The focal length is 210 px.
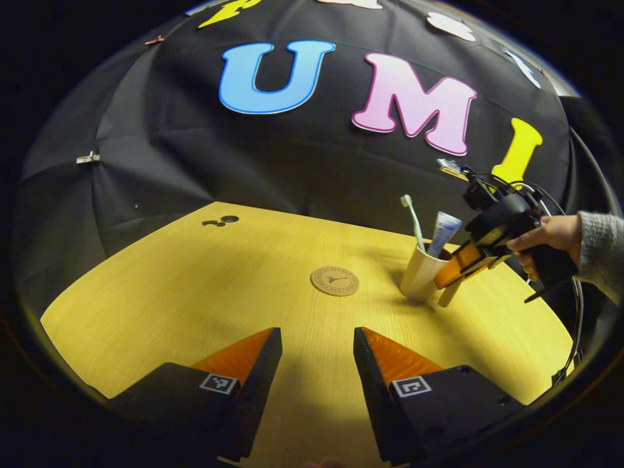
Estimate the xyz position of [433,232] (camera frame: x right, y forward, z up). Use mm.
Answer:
(428, 648, 8)

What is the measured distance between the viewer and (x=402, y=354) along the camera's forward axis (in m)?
0.10

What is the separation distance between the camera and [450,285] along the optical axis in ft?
0.97

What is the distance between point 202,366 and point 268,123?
616mm

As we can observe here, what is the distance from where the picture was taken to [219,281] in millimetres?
322

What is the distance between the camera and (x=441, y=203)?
22.78 inches

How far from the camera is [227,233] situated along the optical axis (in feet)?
1.66

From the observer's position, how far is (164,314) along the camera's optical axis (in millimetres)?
220

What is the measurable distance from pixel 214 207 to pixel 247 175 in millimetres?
177

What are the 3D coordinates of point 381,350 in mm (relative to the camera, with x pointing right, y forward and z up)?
(45, 112, -87)

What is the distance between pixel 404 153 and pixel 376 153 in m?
0.08

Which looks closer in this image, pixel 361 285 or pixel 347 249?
pixel 361 285

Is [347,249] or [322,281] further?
[347,249]

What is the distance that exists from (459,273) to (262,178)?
0.61 metres

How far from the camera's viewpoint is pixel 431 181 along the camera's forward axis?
544mm

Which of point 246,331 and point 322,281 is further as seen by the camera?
point 322,281

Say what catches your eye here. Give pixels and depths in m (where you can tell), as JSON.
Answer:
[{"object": "toothbrush", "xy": [416, 225]}, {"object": "coaster", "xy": [335, 281], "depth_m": 0.378}, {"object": "cup", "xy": [420, 279], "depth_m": 0.321}, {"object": "grey sleeve", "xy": [605, 250]}]

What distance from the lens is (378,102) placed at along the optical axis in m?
0.44
